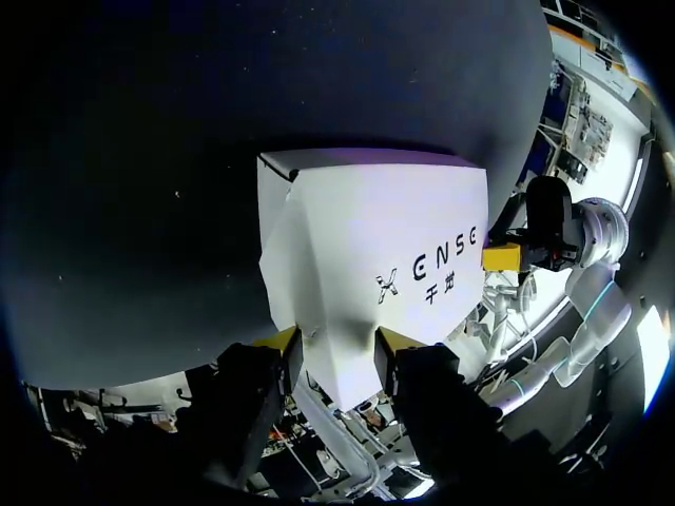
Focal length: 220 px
- true distance pixel [329, 240] to pixel [214, 247]: 0.075 m
- nearest pick (pixel [322, 314], pixel [504, 178]): pixel [322, 314]
- pixel [329, 240] camera depth: 0.089 m
- measured distance pixel [457, 174] to pixel [322, 314]: 0.131 m
- pixel [442, 79] camera distance: 0.126 m
- distance between pixel [445, 355] and pixel [442, 79]: 0.190 m
- proximity winner pixel [457, 174] vs pixel [445, 355]: pixel [445, 355]
